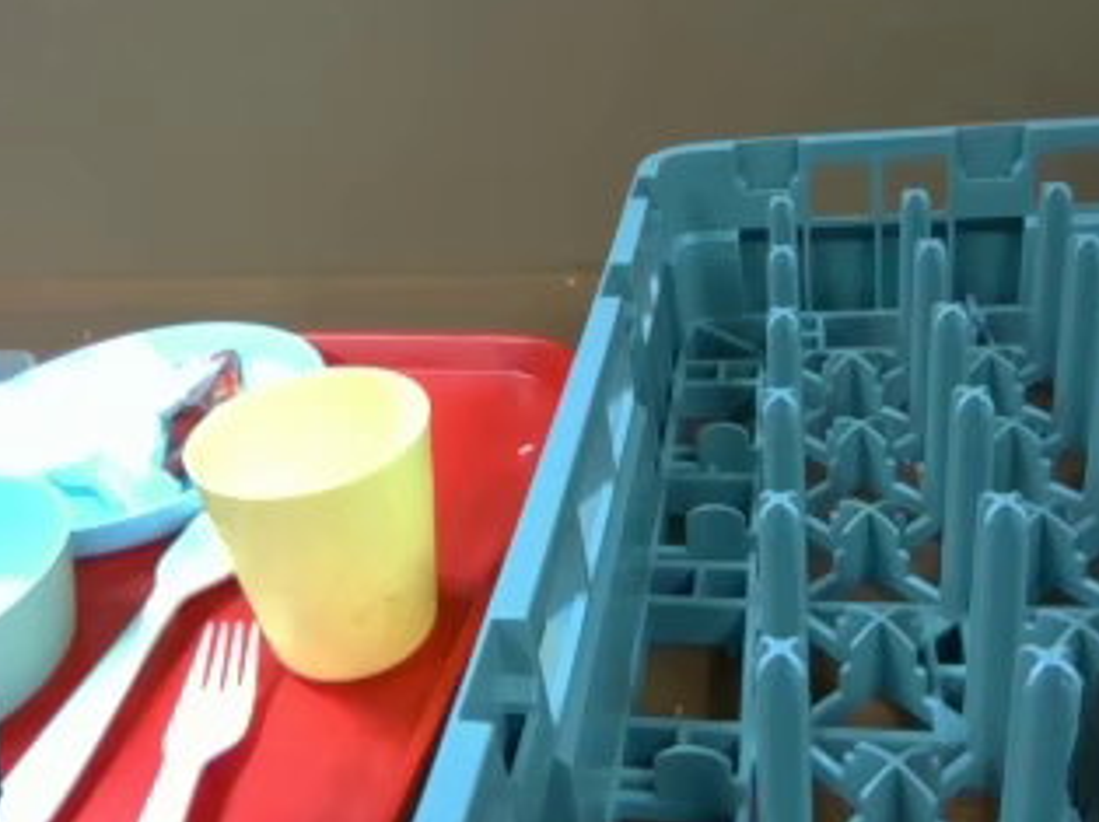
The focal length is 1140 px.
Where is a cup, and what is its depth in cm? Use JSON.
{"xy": [316, 519], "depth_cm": 32.9}
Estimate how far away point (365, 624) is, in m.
0.36
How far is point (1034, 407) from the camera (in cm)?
44.0
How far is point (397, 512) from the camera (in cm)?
34.6
